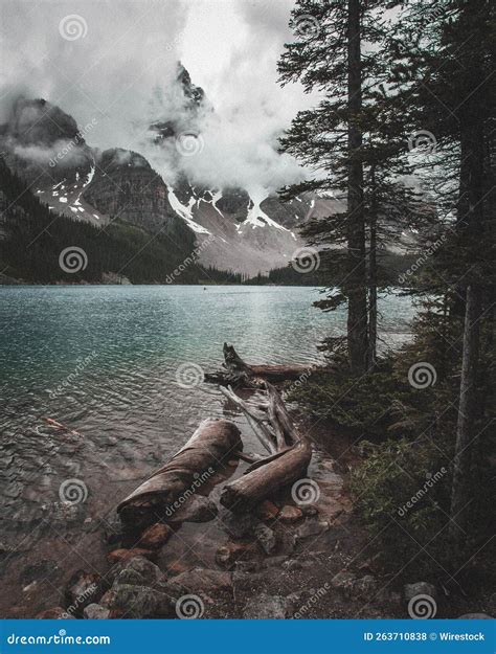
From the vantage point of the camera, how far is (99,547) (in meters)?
6.96

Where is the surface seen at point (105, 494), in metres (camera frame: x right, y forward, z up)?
(-3.46, 8.83, -4.05)

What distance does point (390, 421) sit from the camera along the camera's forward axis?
35.4 feet

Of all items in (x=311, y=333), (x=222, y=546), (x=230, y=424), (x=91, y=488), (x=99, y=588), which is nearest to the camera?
(x=99, y=588)

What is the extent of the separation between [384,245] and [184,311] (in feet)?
170

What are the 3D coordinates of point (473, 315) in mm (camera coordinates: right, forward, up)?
(2907, 4703, 148)

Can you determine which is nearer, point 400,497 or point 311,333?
point 400,497

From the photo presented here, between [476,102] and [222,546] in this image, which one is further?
[222,546]

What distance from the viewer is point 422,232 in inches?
223

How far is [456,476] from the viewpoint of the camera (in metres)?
5.16

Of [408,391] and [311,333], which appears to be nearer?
[408,391]

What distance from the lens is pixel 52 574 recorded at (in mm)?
6273

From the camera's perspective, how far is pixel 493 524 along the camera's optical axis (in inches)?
209

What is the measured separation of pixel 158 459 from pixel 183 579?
5070 millimetres

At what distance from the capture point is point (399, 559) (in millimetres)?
5332

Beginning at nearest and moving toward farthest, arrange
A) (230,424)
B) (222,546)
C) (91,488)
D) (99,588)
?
(99,588) < (222,546) < (91,488) < (230,424)

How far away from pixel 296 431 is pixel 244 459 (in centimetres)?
179

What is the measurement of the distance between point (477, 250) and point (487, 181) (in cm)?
134

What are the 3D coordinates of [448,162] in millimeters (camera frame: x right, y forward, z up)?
(2833, 5156, 2322)

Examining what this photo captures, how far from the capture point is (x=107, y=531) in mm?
7312

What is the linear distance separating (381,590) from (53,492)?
765cm

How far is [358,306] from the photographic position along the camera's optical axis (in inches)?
481

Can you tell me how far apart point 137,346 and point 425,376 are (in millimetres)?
23494
